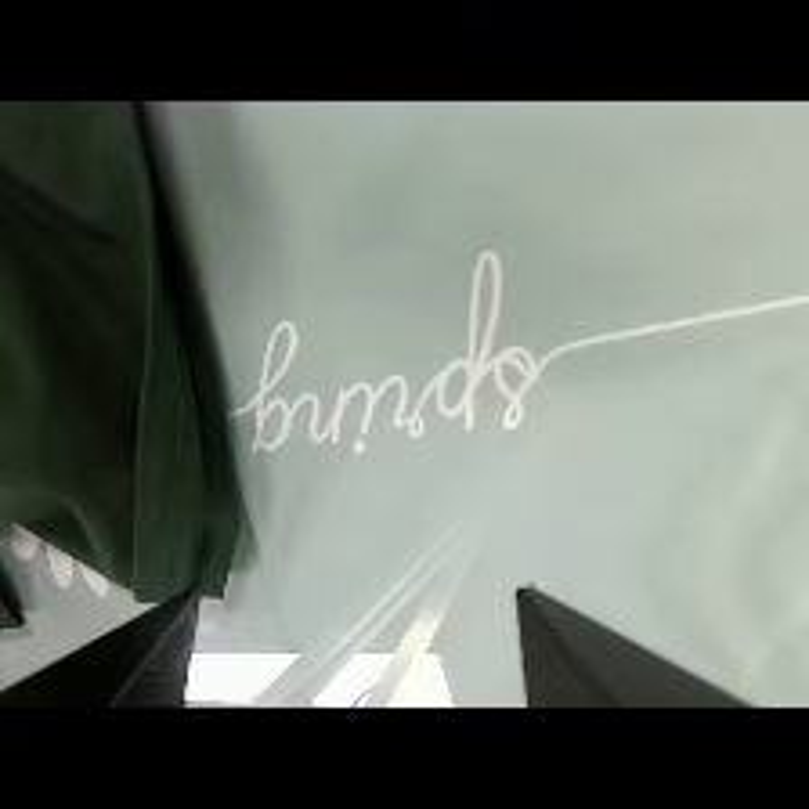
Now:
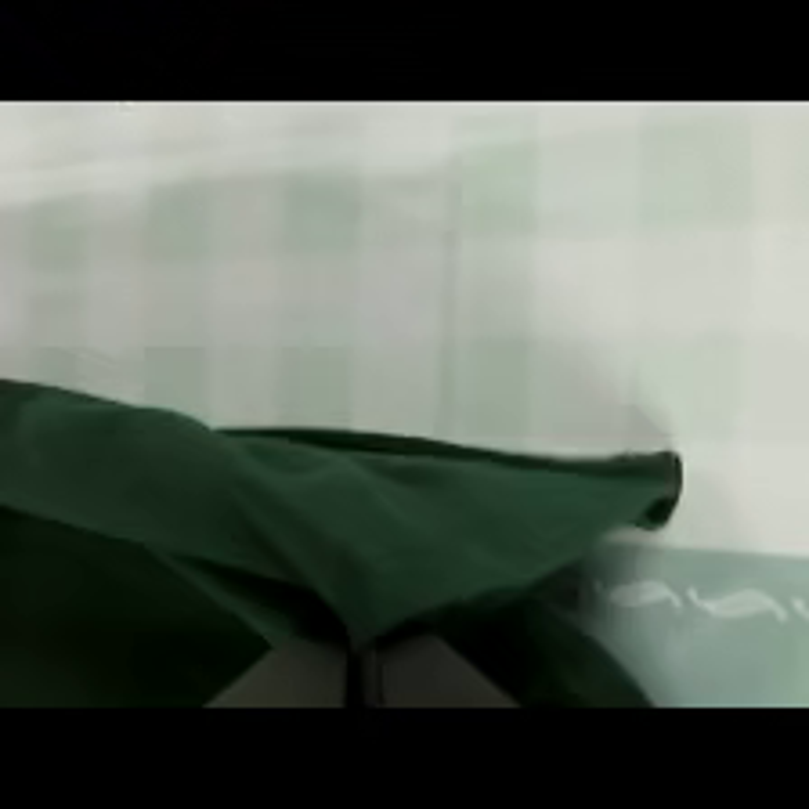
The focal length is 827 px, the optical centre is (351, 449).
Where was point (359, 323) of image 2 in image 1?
out of view
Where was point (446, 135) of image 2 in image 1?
out of view
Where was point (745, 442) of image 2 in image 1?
out of view
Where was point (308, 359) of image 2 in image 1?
out of view
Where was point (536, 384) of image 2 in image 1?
out of view
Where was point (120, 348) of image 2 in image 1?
out of view
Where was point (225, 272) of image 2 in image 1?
out of view
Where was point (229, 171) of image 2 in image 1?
out of view
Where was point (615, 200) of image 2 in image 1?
out of view
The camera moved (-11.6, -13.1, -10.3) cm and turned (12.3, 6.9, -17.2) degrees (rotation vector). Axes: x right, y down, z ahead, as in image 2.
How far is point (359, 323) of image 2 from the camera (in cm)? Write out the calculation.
Match in image 1: out of view, so can't triangulate
Depth by eye ≈ 37.7 cm
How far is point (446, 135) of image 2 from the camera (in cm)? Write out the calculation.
Match in image 1: out of view, so can't triangulate
Depth by eye ≈ 35.9 cm
